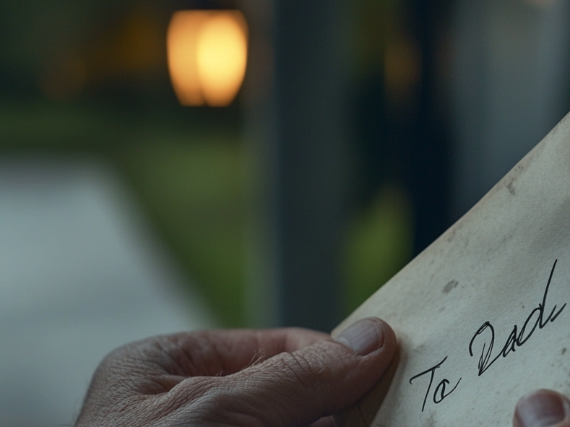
the depth at the glowing lamp (cm)? Use a full sentence.

The glowing lamp has a depth from the camera of 252 cm.

I'm about to grab the glowing lamp. How wide is it (cm)? Use a full sentence.

The estimated width of the glowing lamp is 20 cm.

